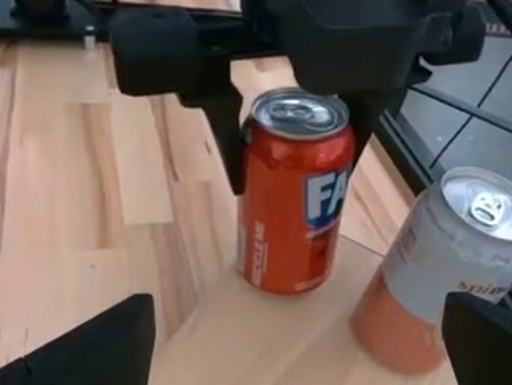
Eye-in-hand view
measured depth of the orange soda can (meters) = 0.294
